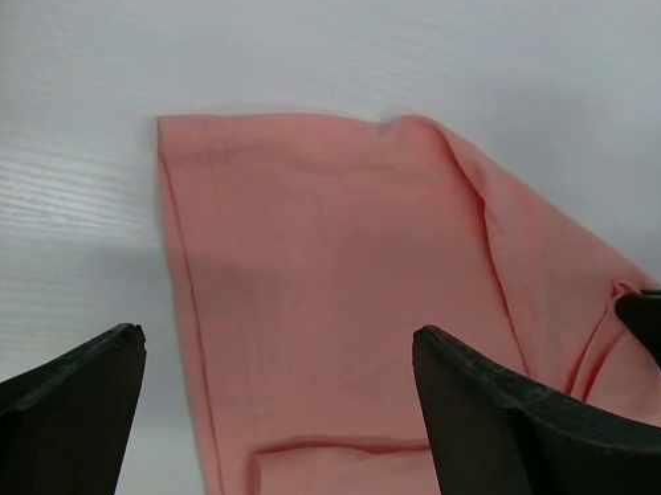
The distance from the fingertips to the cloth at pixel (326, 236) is 3.6 inches.
